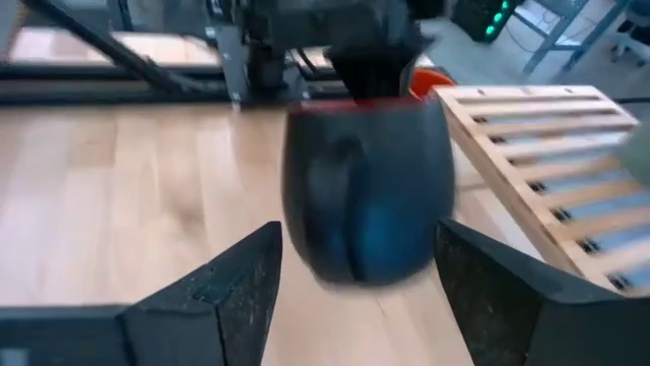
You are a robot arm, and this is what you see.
Query: From this vantage point, how far off is the spot at pixel (x=585, y=41)?
Result: About 300.2 cm.
Query: How far into the scene is the spot at pixel (x=228, y=146), counting from the camera?
Result: About 44.6 cm.
Query: How far away from the viewer does the spot at pixel (x=48, y=298) sit?
Result: About 28.2 cm.
Query: please estimate depth for the spot at pixel (x=34, y=101)
Result: About 41.5 cm.
Query: What is the Euclidean distance between the spot at pixel (x=240, y=145) and the spot at pixel (x=585, y=41)?
Result: About 380.9 cm.
Query: Of the spot at pixel (x=240, y=145) and the spot at pixel (x=65, y=188), which has the smaller depth?
Result: The spot at pixel (x=65, y=188).
